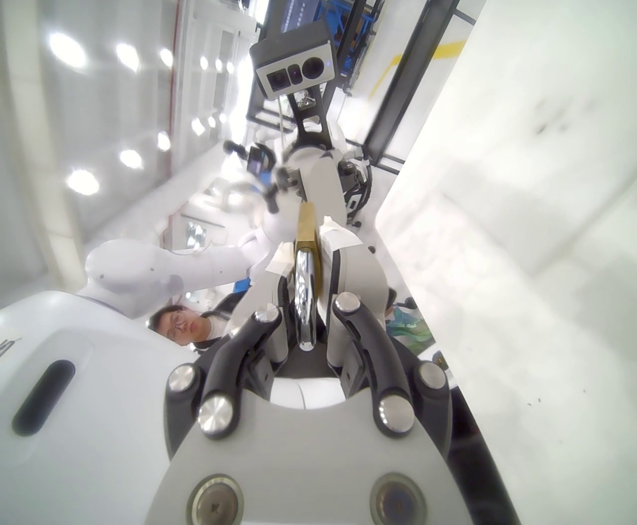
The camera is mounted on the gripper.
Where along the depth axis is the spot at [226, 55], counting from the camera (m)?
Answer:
The depth is 4.48 m.
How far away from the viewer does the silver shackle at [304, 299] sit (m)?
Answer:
Close to 0.09 m.
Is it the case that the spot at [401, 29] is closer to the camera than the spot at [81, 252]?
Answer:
Yes
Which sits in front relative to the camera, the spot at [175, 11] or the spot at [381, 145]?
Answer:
the spot at [381, 145]
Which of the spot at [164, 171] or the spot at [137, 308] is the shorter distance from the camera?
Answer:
The spot at [137, 308], by the look of it.
